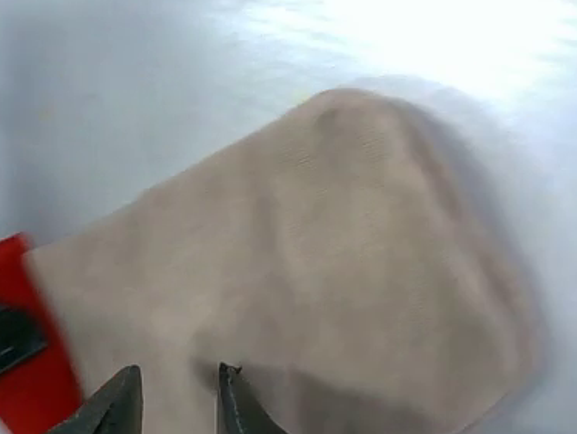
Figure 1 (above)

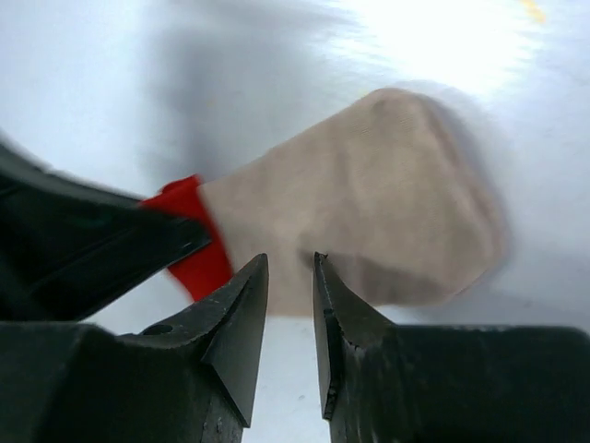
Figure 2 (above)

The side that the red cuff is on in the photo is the left.
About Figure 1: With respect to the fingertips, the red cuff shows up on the left side of the frame.
